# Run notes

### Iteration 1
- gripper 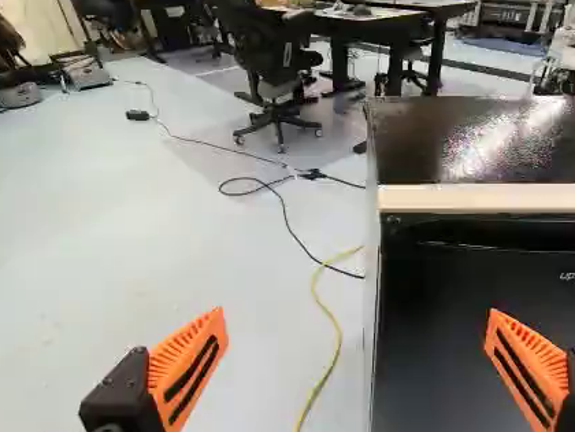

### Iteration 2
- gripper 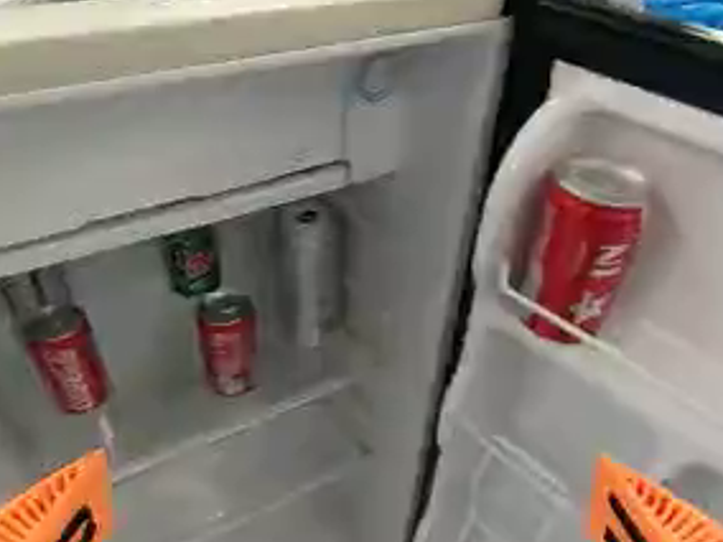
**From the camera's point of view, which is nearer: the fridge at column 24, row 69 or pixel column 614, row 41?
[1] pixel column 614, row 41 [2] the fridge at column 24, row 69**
2

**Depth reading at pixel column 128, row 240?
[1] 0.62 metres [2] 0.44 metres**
2

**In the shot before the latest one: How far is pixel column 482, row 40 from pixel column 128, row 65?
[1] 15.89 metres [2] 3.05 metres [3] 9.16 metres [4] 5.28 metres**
4

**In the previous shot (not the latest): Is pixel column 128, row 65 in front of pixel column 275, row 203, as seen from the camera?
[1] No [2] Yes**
1

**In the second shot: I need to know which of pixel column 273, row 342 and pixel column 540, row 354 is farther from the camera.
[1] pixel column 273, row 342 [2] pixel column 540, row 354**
1

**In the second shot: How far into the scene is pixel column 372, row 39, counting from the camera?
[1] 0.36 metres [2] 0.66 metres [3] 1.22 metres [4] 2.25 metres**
1

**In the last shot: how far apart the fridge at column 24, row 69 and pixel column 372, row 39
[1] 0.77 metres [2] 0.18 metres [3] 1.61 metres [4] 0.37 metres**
2

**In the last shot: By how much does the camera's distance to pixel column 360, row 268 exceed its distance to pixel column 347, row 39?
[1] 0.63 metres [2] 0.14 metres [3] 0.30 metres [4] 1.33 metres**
3

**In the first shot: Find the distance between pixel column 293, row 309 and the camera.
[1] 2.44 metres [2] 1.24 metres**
2

